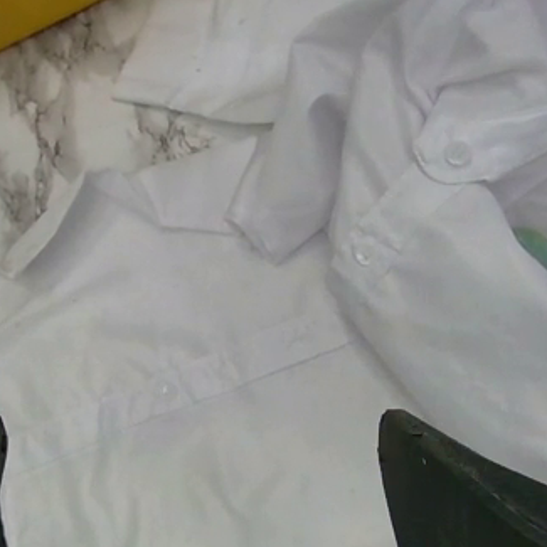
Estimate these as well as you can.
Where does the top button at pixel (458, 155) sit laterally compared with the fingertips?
4.8 in right
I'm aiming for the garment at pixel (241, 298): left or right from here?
Right
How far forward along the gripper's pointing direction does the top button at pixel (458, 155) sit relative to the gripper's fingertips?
7.1 in
